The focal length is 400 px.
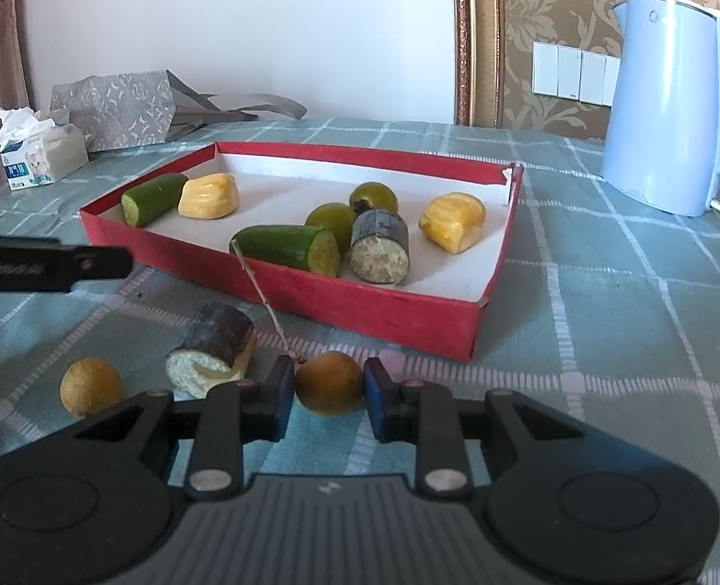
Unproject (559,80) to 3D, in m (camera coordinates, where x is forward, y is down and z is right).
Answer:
(0.538, -0.341, 0.340)

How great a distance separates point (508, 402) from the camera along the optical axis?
8.6cm

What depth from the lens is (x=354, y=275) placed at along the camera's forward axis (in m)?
0.238

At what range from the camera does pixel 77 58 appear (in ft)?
2.486

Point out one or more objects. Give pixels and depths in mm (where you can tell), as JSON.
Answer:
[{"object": "red box", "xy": [384, 304], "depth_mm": 178}, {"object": "blue kettle", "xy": [675, 110]}, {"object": "dark cut stalk", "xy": [379, 247], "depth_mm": 218}, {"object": "small orange fruit", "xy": [330, 382], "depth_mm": 127}]

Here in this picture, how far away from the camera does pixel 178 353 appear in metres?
0.151

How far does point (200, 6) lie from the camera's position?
653 millimetres

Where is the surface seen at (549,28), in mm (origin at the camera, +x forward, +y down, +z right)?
(494, -418, 319)

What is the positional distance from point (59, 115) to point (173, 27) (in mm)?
390

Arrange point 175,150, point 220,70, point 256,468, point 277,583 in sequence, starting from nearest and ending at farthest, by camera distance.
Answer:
point 277,583 → point 256,468 → point 175,150 → point 220,70

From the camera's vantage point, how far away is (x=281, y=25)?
66.2 cm

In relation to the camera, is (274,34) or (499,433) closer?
(499,433)

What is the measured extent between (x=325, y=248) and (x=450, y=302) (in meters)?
0.084

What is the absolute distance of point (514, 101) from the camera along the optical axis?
58.2cm

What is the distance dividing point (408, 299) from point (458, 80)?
554mm

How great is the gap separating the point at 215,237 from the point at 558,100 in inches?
23.42

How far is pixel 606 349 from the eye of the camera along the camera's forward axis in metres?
0.186

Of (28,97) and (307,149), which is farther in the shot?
(28,97)
